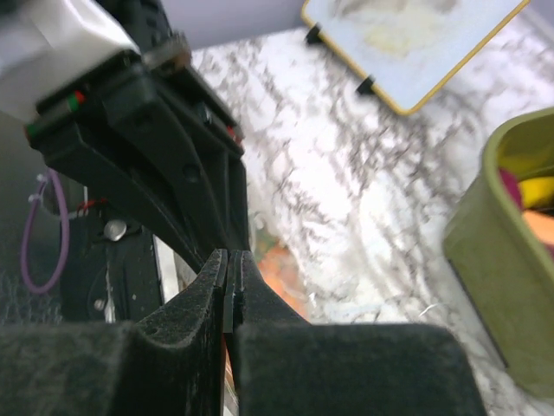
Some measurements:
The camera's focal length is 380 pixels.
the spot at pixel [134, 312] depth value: 0.44 m
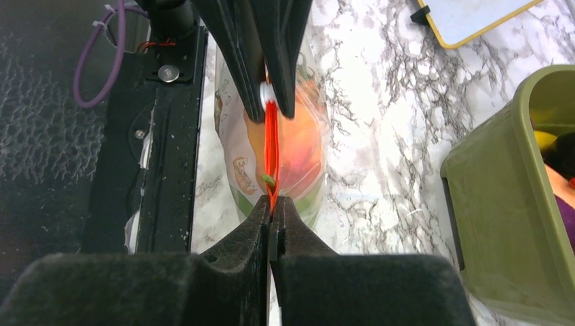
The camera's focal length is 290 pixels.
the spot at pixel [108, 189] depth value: 0.37 m
